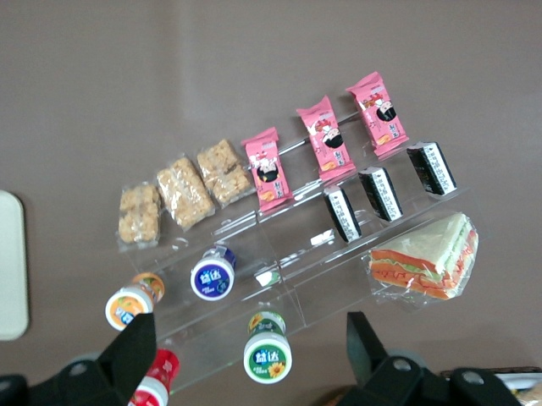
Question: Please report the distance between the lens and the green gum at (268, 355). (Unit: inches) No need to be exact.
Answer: Approximately 15 inches

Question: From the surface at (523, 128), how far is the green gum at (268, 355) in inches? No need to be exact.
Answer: Approximately 23 inches

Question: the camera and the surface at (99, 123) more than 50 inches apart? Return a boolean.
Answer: False

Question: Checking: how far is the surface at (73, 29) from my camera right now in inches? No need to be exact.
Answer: Approximately 21 inches

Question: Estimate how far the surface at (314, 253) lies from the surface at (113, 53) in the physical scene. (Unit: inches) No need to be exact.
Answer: Approximately 19 inches

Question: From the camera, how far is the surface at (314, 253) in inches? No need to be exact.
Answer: Approximately 23 inches

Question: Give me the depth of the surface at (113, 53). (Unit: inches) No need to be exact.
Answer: Approximately 22 inches

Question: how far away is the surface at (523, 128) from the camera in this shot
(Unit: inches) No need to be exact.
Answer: Approximately 23 inches

